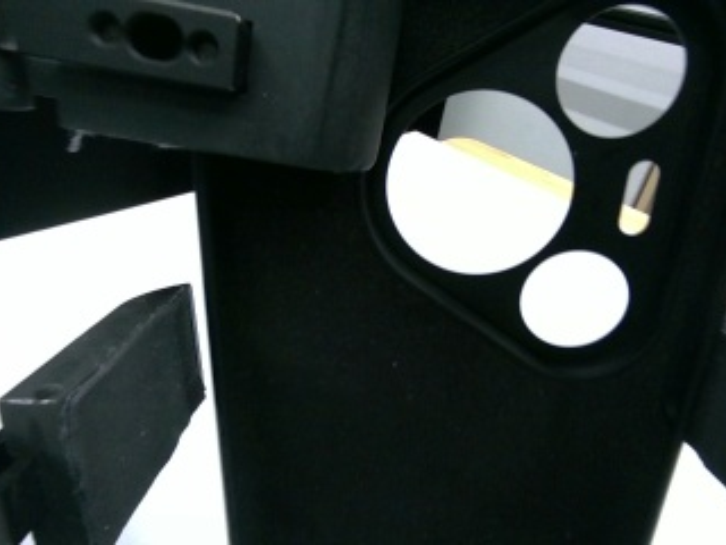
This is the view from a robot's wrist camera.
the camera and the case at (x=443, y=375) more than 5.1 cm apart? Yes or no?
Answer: Yes
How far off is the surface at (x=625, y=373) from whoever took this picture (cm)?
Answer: 7.3 cm
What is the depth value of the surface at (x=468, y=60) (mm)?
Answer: 65 mm
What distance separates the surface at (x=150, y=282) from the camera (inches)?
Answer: 11.9 in
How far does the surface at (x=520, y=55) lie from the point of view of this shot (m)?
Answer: 0.065 m
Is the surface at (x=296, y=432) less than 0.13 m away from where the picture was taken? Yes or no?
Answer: Yes
